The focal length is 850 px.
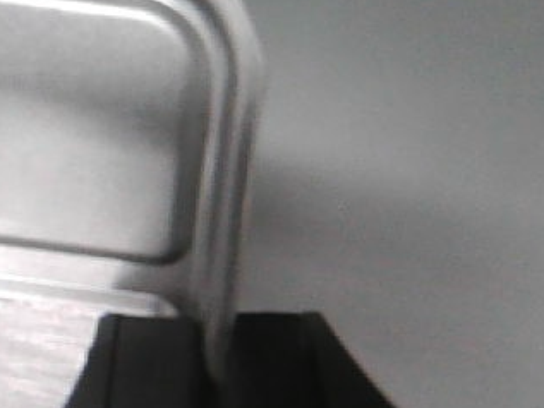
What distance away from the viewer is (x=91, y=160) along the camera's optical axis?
136 mm

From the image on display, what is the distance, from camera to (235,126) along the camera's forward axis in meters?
0.128

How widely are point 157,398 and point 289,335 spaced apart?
20mm

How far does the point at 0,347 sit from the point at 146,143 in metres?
0.047

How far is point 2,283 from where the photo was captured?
0.472 feet

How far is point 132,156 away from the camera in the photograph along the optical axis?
136 mm

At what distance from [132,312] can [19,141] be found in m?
0.033

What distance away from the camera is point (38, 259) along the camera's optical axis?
0.466 ft

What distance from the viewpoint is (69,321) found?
0.473ft

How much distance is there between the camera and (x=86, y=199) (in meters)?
0.139

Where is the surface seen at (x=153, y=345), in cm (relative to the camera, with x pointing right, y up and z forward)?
(-1.4, -1.7, 10.3)

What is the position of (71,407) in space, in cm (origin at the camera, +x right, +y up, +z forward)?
(-2.2, -2.2, 9.3)

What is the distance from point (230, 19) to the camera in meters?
0.130

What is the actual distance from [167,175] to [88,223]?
0.017 metres

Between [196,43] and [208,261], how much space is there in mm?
34

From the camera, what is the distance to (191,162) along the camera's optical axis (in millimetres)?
134

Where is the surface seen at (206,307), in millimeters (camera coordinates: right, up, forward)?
(-9, -14, 119)
